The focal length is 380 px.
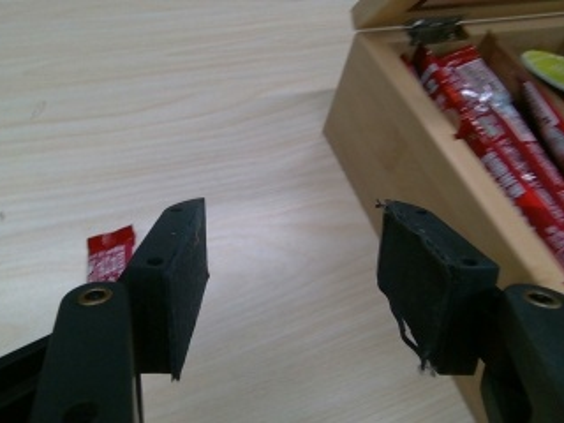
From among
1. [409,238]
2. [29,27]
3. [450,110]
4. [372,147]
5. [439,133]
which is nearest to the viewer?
[409,238]

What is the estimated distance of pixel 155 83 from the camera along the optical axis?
266mm

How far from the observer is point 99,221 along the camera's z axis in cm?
20.1

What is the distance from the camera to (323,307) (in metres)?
0.194

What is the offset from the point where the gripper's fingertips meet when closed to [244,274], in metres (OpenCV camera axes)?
(-0.024, 0.025, 0.084)

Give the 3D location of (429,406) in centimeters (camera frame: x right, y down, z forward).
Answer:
(6.7, 8.8, 17.6)

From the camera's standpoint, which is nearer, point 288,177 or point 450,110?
point 450,110

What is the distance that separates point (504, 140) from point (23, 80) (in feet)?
0.958

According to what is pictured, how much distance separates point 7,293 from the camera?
0.569 ft

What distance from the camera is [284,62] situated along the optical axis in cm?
30.1

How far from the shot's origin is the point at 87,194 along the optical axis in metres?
0.209

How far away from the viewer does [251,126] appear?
0.257 meters

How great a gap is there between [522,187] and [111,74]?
0.847 feet

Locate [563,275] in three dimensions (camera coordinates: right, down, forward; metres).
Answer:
(0.096, 0.022, 0.135)

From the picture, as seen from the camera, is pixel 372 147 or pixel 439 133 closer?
pixel 439 133

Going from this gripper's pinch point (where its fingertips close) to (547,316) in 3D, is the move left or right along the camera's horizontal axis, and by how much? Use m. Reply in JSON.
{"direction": "right", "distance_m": 0.040}

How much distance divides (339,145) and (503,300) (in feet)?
0.597

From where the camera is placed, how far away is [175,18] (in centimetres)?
31.3

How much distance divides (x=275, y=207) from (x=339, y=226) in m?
0.038

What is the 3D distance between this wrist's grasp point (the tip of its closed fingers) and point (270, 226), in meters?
0.103

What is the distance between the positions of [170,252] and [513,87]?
208mm

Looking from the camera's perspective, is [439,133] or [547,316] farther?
[439,133]

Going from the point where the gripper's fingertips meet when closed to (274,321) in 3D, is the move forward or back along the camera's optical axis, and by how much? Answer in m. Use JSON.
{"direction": "forward", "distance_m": 0.073}

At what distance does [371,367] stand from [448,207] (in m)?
0.082

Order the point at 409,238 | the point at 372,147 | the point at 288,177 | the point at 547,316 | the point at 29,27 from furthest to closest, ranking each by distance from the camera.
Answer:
1. the point at 29,27
2. the point at 288,177
3. the point at 372,147
4. the point at 409,238
5. the point at 547,316

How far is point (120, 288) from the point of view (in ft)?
0.225

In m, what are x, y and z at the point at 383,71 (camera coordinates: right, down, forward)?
(0.049, -0.068, 0.188)
